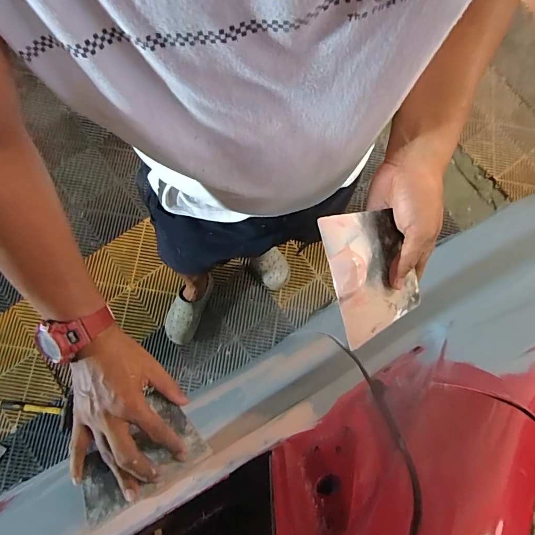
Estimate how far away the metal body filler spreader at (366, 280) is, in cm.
38.4
